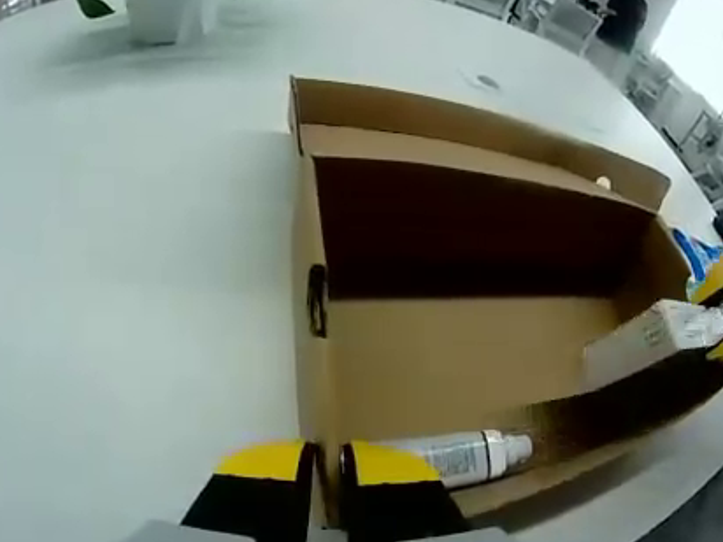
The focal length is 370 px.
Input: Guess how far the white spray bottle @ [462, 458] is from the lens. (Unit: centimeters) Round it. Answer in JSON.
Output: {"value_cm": 16}
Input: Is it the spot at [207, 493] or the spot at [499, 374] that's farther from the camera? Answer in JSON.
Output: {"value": "spot at [499, 374]"}
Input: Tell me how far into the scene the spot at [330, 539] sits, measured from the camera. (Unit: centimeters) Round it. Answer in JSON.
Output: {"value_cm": 15}
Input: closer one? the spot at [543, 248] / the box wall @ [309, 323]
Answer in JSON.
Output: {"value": "box wall @ [309, 323]"}
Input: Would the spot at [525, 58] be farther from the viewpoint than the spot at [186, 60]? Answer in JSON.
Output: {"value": true}
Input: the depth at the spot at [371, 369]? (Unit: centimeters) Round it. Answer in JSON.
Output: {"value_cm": 20}
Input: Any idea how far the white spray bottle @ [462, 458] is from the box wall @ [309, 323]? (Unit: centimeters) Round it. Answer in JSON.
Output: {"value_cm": 10}
